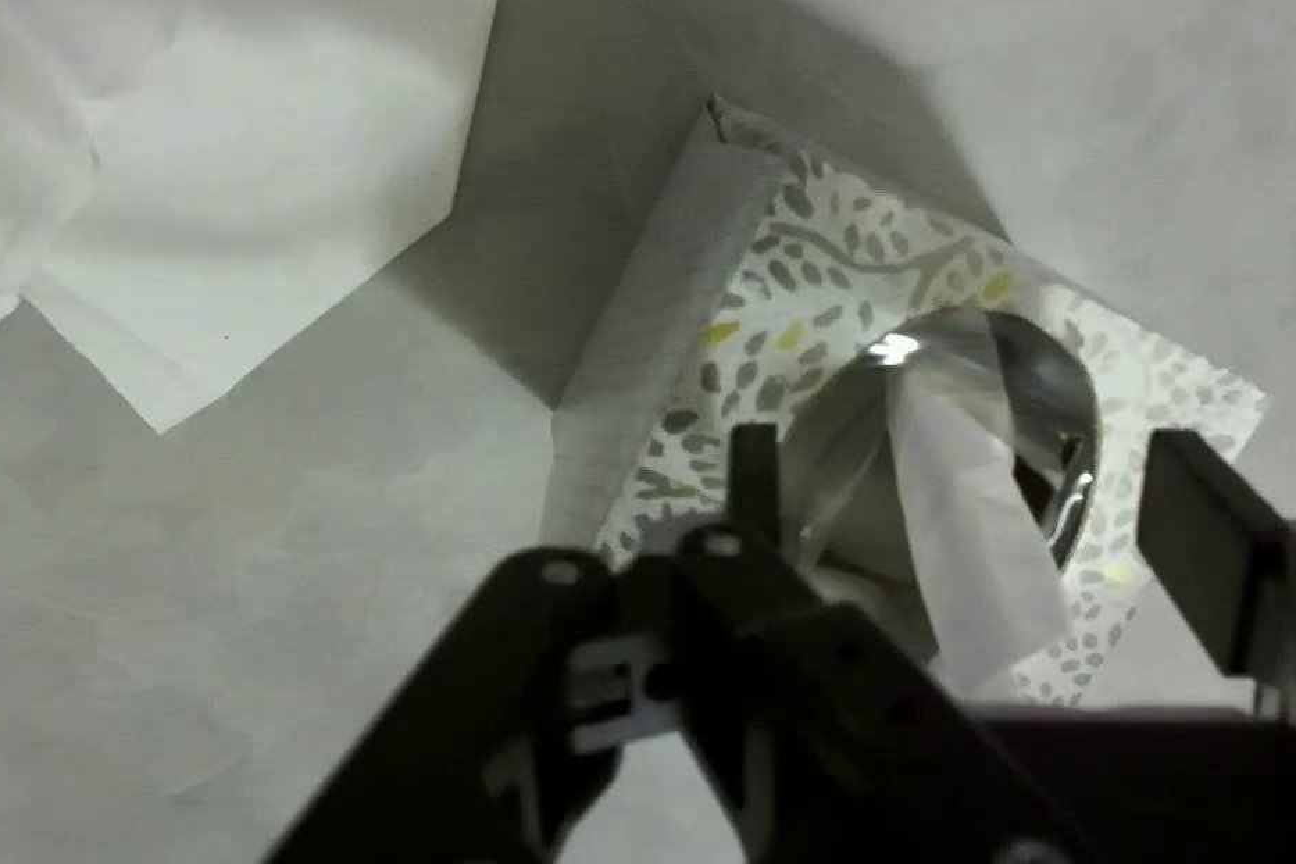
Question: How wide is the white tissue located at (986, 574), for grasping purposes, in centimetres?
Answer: 2.0 centimetres

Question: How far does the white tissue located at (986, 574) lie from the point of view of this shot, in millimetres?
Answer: 154 millimetres

